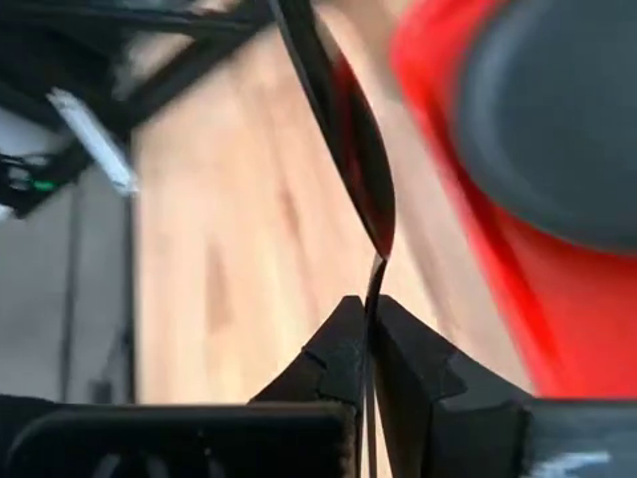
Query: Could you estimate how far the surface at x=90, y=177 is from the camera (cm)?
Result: About 65 centimetres
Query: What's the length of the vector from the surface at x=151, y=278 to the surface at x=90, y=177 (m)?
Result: About 0.26 metres
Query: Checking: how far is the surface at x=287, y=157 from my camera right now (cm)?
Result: About 44 centimetres
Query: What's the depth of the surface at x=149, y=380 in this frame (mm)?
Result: About 443 millimetres
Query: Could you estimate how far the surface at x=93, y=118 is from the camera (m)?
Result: About 0.58 metres
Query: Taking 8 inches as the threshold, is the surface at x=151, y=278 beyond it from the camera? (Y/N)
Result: Y
